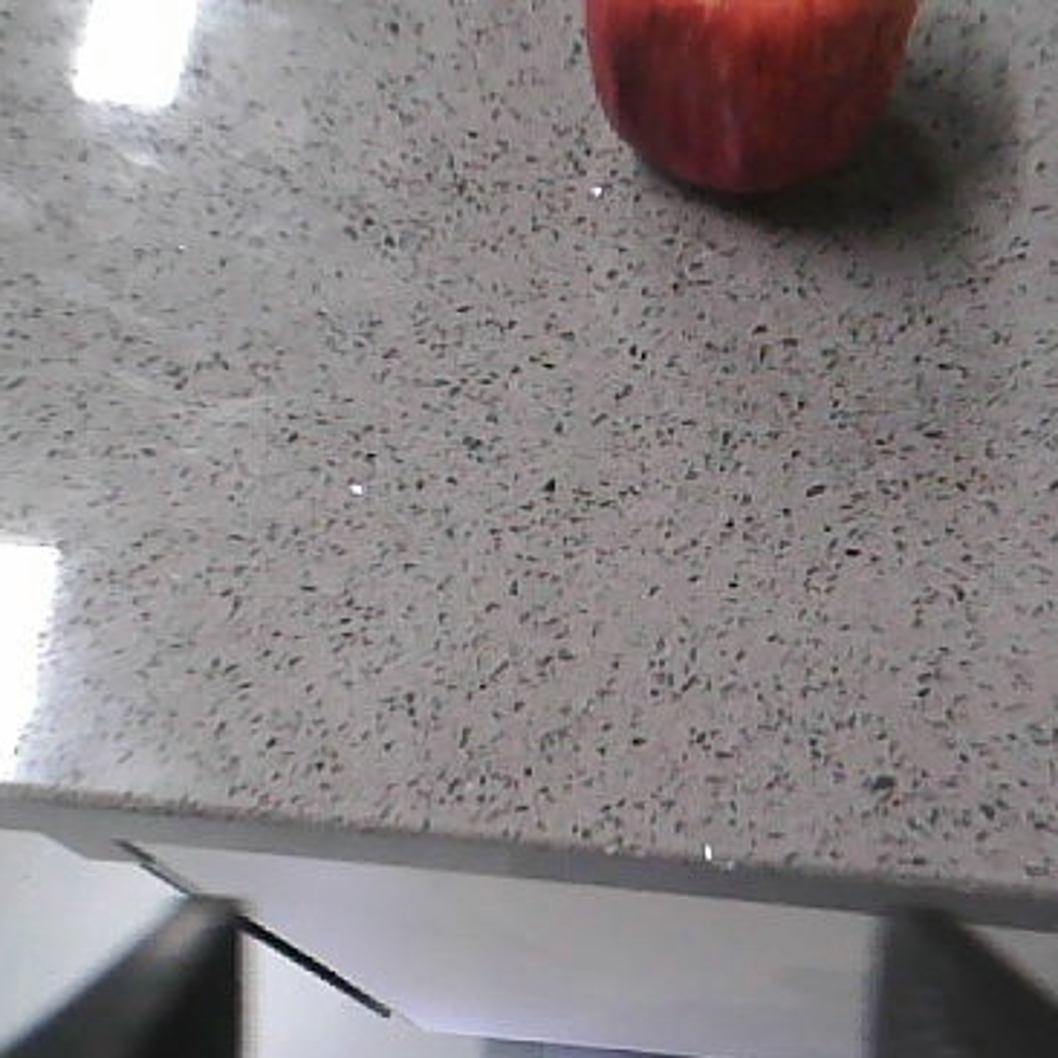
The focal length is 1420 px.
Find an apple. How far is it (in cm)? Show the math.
Location: (735, 93)
Edge pixels: (599, 96), (886, 96)
Size in pixels = 886 - 599 = 287 px
True size ≈ 6.0 cm
Depth = focal length × true size / size in pixels = 1420 × 6.0 / 287 = 29.7 cm
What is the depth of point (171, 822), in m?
0.28
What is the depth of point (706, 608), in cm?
29.0
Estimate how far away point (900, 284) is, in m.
0.32
